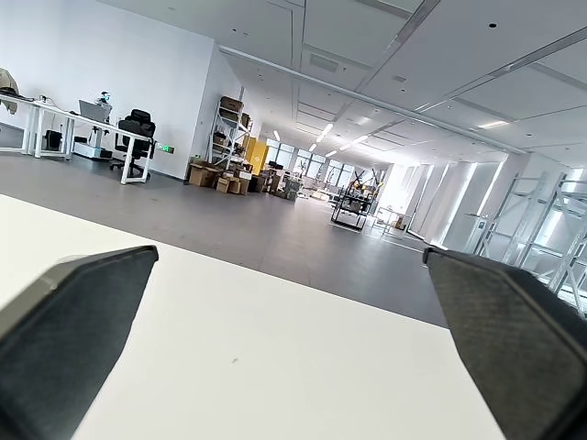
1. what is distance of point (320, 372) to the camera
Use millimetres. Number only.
268
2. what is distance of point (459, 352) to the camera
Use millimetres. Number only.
79
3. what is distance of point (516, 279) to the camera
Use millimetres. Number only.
61
